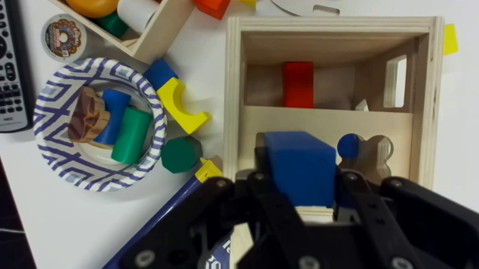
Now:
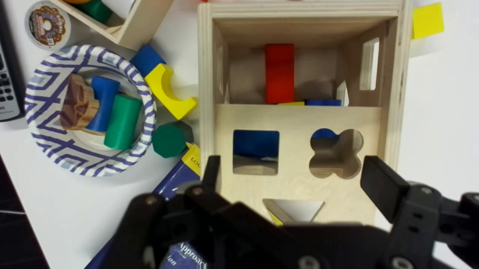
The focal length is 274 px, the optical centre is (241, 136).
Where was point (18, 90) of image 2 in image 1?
[28, 101]
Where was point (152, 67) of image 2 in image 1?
[164, 80]
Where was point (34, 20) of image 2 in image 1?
[51, 32]
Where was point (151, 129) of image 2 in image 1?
[160, 143]
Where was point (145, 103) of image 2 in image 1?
[156, 116]
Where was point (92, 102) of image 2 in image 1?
[103, 114]
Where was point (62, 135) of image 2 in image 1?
[68, 148]
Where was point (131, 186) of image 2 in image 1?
[137, 202]
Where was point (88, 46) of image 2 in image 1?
[102, 59]
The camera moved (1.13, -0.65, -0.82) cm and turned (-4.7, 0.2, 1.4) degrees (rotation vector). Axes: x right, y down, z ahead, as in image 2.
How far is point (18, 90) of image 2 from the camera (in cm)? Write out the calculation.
Match in image 1: (28, 101)
Lens distortion: small
Without the rotation = (28, 101) rotated by (4.7, -0.2, -1.4) degrees = (23, 83)
Shift in y = 83 - 90 = -7 px, too small to triangulate
Depth by eye ~ 32.7 cm
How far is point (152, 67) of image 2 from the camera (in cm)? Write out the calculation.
Match in image 1: (164, 80)
Lens distortion: small
Without the rotation = (164, 80) rotated by (4.7, -0.2, -1.4) degrees = (160, 58)
Shift in y = 58 - 67 = -9 px, too small to triangulate
Depth by eye ~ 30.0 cm
